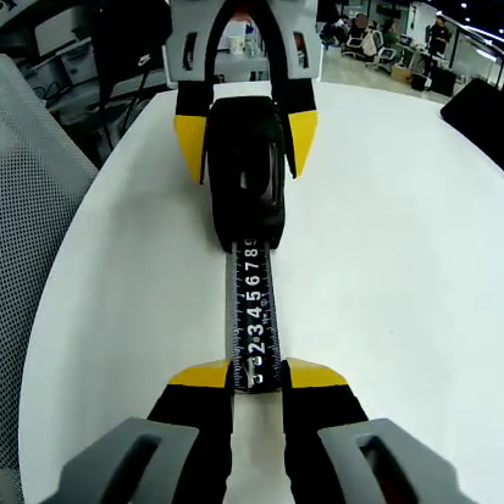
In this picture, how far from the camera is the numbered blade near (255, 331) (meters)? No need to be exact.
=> 0.13
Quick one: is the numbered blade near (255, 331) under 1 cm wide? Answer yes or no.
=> No
